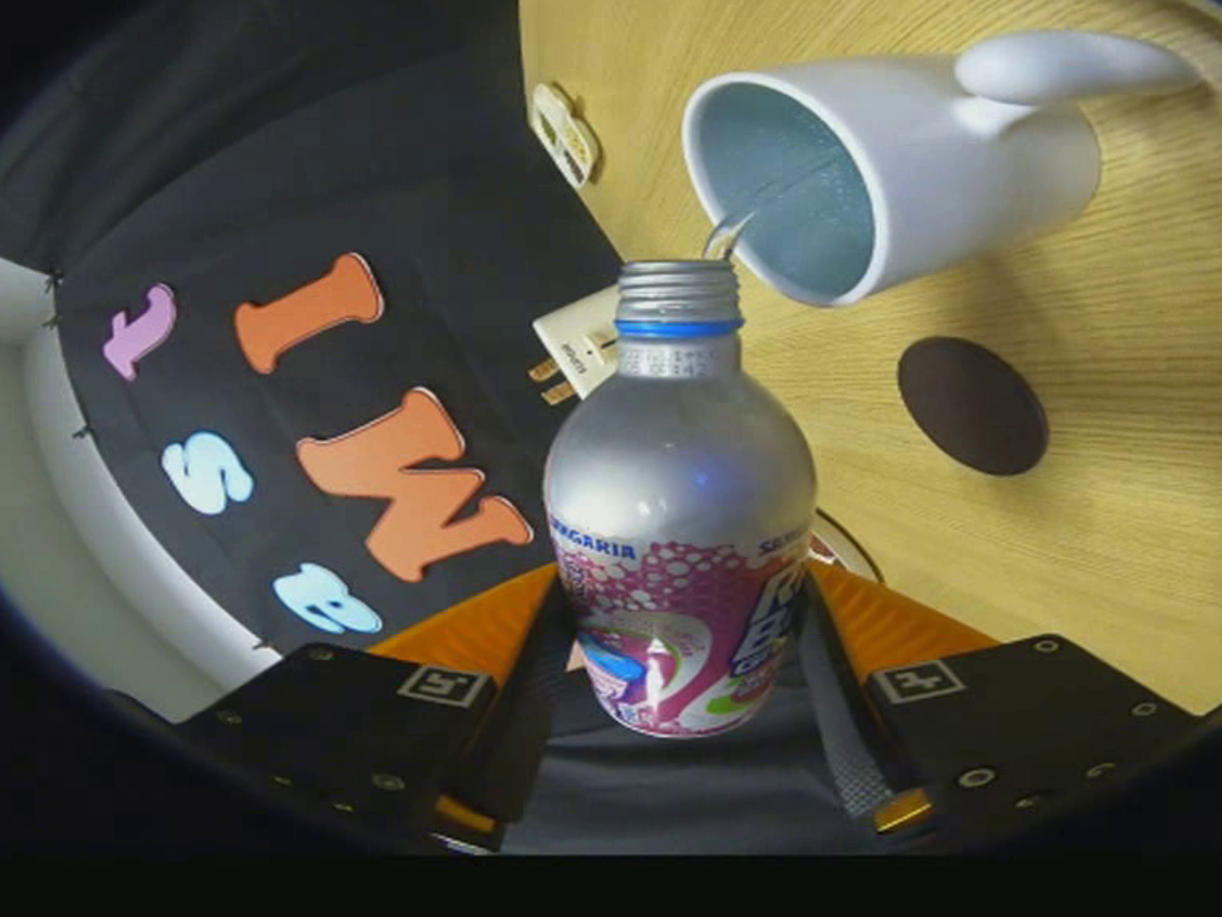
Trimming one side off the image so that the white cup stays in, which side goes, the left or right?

left

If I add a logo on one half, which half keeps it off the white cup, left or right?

left

